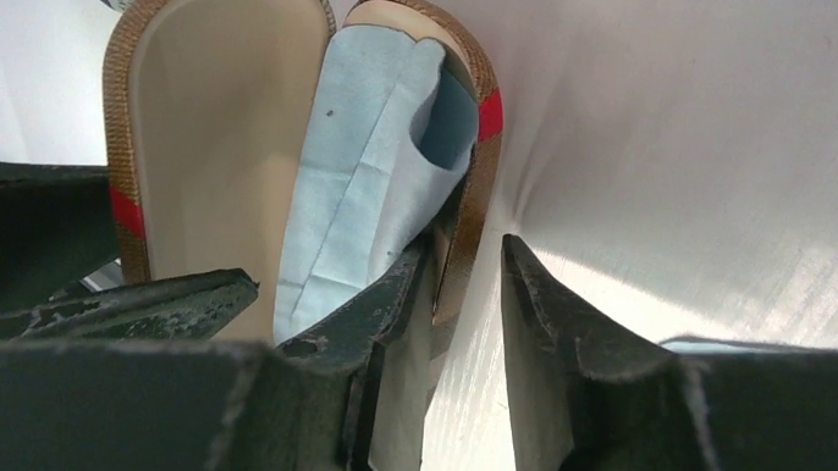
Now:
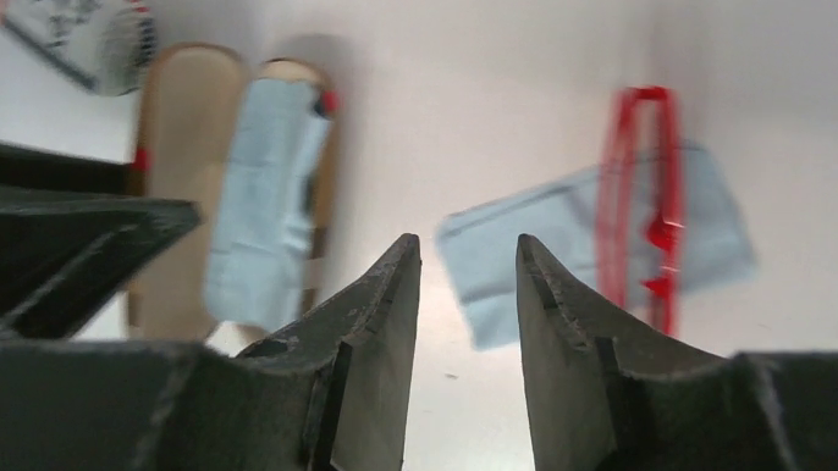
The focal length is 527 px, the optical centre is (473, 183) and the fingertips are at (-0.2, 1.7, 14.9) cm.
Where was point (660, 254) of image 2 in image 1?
out of view
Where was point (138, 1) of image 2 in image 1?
out of view
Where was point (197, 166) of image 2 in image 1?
[249, 159]
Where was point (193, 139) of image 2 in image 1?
[236, 122]
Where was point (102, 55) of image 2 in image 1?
out of view
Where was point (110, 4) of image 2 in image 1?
out of view
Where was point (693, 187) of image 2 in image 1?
out of view
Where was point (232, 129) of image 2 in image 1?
[308, 110]
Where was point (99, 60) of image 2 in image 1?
out of view
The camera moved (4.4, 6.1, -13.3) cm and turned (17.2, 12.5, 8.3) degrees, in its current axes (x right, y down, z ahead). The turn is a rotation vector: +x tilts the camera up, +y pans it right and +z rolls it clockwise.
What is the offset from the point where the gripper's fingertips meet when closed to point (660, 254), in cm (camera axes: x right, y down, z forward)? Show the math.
Same point in image 1: out of view, so can't triangulate
Depth ≈ 23.5 cm
Right of the camera = (x - centre x) · depth / focal length = (660 - 473) · 23.5 / 527 = 8.3 cm
Down from the camera = (y - centre y) · depth / focal length = (254 - 183) · 23.5 / 527 = 3.2 cm
Offset = (right, down, depth) - fingertips = (8.3, 3.2, 23.5) - (-0.2, 1.7, 14.9) = (8.5, 1.5, 8.6) cm
Between the fingers? no
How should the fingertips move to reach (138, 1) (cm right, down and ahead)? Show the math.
Same point in image 1: out of view, so can't triangulate
Depth ≈ 28.2 cm
Right of the camera ≈ -18.2 cm
Down from the camera ≈ -9.9 cm
Offset = (right, down, depth) - fingertips = (-18.2, -9.9, 28.2) - (-0.2, 1.7, 14.9) = (-18.0, -11.6, 13.3) cm
Between the fingers? no
